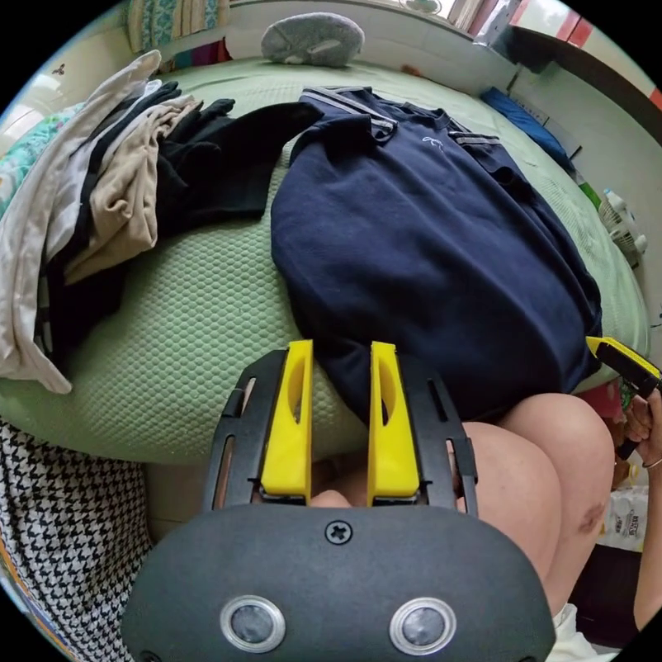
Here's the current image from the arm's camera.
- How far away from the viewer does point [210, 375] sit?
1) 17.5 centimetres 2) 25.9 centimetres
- 1
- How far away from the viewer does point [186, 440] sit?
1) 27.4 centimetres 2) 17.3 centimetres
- 2
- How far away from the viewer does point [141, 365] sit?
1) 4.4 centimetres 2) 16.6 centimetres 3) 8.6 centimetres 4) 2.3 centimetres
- 2
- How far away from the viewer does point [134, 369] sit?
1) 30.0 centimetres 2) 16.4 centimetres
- 2
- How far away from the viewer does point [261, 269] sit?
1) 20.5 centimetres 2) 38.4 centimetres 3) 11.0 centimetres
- 1
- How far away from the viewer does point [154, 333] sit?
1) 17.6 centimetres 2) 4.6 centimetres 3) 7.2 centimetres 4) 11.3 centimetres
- 1
